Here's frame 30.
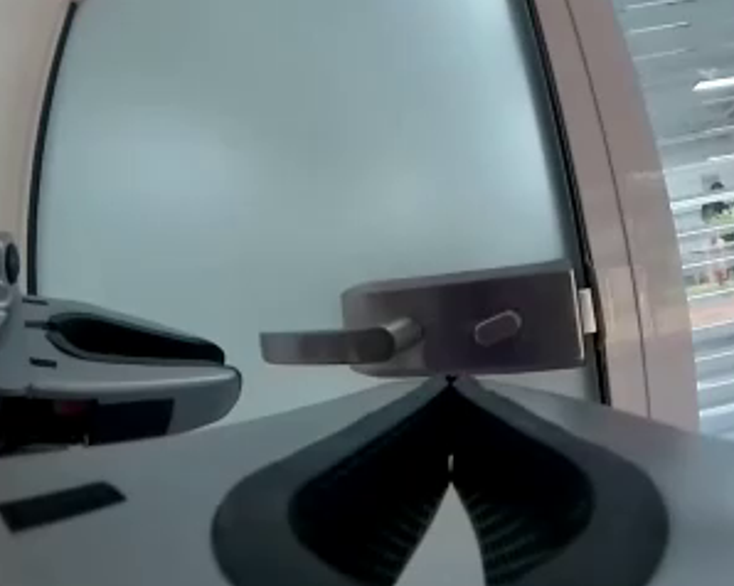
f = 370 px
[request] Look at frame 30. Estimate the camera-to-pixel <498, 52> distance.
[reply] 9.4 inches
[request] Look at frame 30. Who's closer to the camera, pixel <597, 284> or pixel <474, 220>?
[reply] Pixel <597, 284>
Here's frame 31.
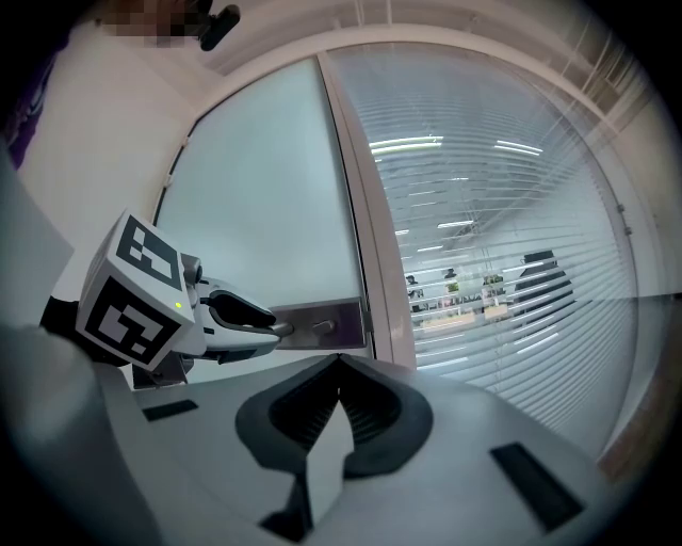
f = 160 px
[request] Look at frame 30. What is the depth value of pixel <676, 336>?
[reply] 7.1 inches
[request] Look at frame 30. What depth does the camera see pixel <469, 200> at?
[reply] 10.4 inches
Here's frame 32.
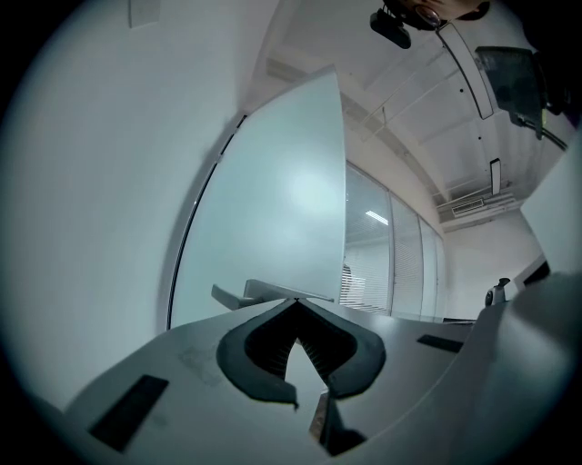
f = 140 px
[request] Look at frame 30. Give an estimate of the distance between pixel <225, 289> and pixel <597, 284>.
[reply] 12.9 inches
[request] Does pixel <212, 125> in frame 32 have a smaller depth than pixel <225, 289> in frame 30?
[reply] No
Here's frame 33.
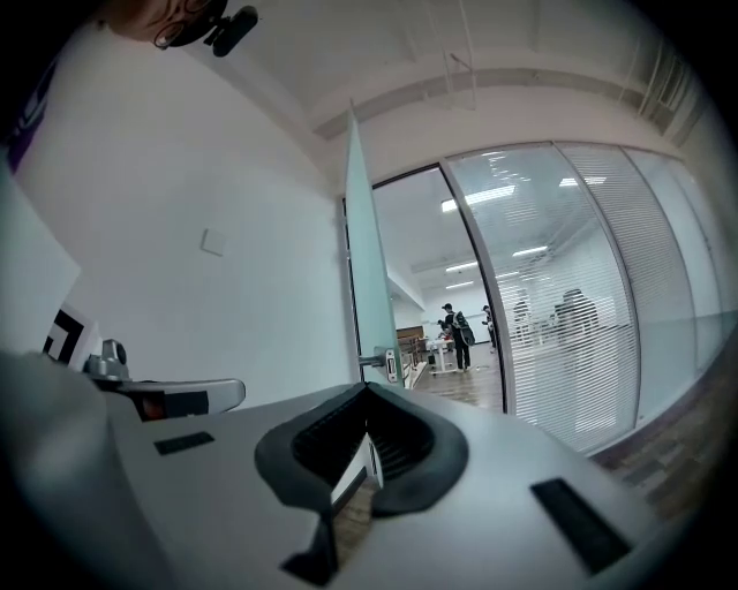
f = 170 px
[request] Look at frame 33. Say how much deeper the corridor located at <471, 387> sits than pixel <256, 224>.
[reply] 69.4 inches
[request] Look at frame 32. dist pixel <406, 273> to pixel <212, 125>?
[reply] 96.7 inches
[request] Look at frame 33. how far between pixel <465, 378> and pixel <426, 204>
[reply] 130.0 inches
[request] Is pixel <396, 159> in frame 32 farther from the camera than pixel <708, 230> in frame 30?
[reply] Yes
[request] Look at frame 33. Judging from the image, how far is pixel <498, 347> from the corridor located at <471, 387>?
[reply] 88.7 inches
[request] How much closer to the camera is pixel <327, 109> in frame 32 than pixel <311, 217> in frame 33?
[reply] 29.8 inches
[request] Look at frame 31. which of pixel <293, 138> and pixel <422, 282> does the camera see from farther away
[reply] Pixel <293, 138>
